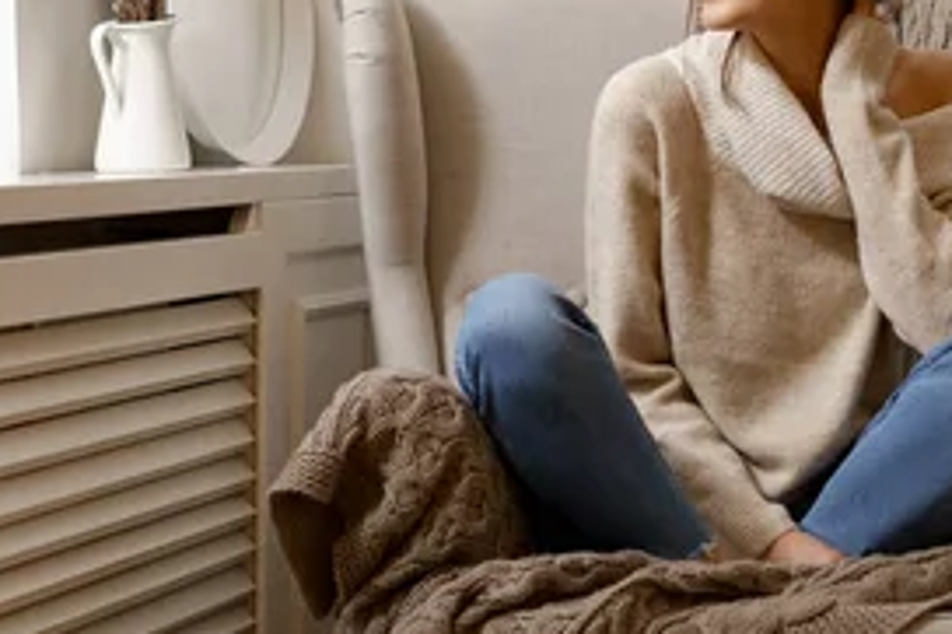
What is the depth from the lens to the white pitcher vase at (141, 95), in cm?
244.3
